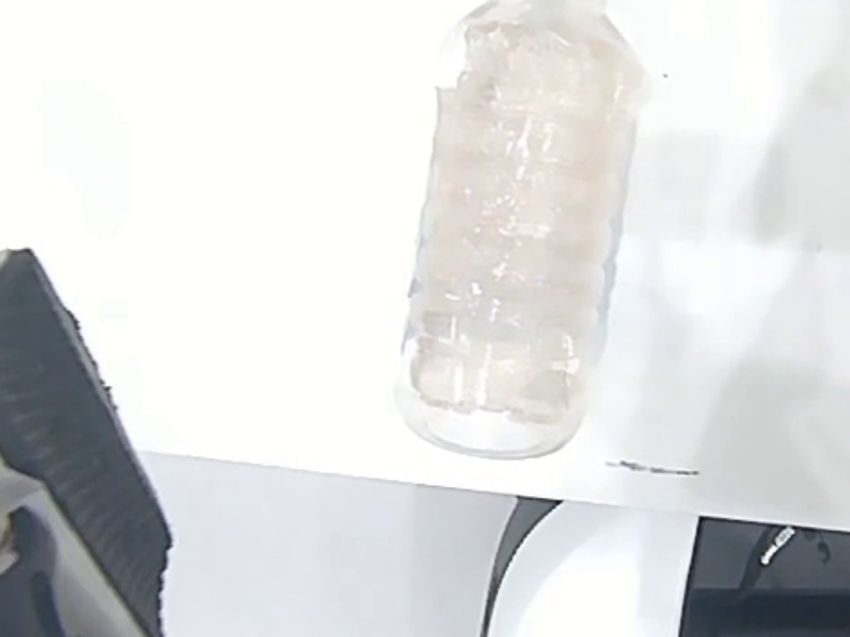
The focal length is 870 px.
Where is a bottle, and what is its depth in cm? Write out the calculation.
Location: (544, 89)
Opposite edges: (432, 158), (626, 191)
Apparent span = √((626 − 432)² + (191 − 158)²) = 197 px
Physical span ≈ 6.5 cm
Distance from the camera = focal length × physical span / apparent span = 870 × 6.5 / 197 = 28.7 cm
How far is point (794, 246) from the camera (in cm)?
32.2
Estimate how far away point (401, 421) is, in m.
0.34
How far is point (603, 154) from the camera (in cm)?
27.7
